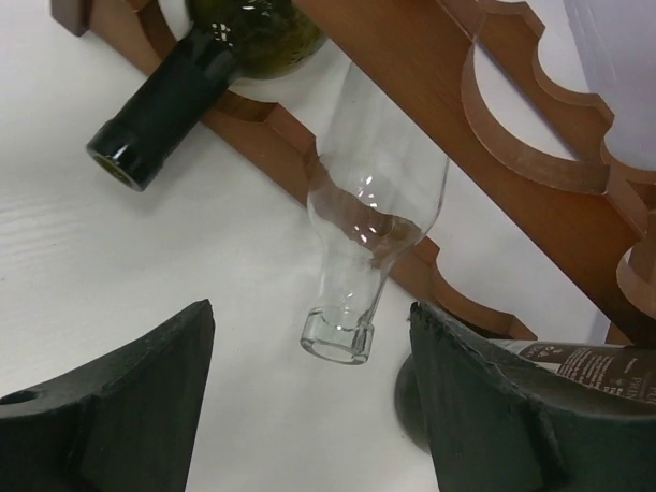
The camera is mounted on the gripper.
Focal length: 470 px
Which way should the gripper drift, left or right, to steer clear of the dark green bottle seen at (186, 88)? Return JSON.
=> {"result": "right"}
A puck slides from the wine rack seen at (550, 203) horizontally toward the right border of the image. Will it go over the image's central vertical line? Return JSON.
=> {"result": "no"}
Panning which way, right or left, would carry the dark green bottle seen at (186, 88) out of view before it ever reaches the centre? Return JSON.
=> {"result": "right"}
